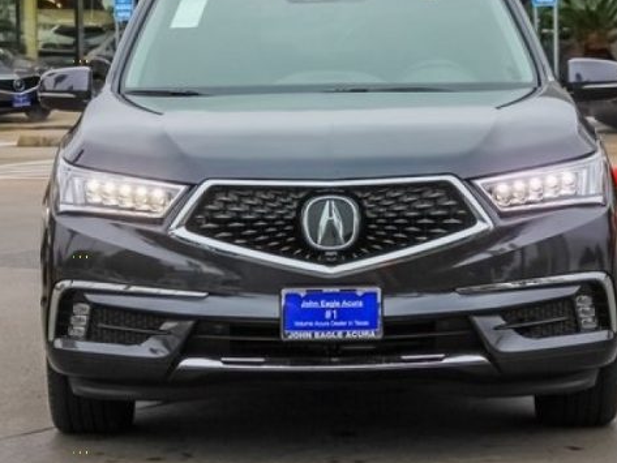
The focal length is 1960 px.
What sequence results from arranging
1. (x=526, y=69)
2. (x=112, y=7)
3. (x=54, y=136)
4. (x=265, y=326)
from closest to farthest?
(x=265, y=326) → (x=526, y=69) → (x=54, y=136) → (x=112, y=7)

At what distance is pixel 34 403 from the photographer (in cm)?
823

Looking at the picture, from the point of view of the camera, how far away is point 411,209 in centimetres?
661

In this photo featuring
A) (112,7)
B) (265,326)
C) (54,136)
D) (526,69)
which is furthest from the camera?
(112,7)

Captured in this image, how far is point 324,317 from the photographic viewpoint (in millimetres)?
6535

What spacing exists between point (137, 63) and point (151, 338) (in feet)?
5.48

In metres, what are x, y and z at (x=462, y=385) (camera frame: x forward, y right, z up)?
(6.71, 0.53, -0.53)

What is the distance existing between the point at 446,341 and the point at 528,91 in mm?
1387

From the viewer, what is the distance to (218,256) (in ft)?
21.6

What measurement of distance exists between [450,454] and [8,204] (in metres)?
12.5

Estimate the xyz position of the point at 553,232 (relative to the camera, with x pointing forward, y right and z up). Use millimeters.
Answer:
(6683, 837, -5)

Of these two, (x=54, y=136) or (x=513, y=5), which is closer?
(x=513, y=5)

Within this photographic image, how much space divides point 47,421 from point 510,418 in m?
1.82

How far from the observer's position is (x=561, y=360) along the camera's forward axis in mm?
6703

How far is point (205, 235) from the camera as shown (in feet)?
21.8

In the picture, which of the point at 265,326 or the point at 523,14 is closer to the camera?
the point at 265,326

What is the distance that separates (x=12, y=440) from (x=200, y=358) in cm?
116

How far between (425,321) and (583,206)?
2.37 ft

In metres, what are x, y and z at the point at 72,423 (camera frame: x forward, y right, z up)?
(7.33, -0.88, -0.71)

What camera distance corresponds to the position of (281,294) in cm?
654

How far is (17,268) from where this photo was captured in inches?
524

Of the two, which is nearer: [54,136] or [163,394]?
[163,394]

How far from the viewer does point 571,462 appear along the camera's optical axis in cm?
677
